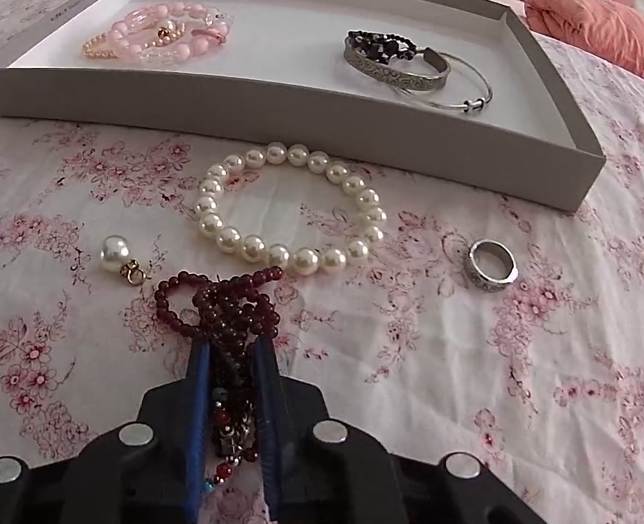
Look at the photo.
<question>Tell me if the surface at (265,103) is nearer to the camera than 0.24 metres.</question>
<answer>yes</answer>
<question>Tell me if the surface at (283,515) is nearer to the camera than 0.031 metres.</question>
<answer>no</answer>
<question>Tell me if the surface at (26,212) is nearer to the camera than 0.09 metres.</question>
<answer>no</answer>
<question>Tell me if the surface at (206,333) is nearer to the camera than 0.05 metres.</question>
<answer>no</answer>
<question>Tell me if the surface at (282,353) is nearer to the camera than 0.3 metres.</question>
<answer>yes</answer>
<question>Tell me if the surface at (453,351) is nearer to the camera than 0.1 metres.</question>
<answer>no</answer>
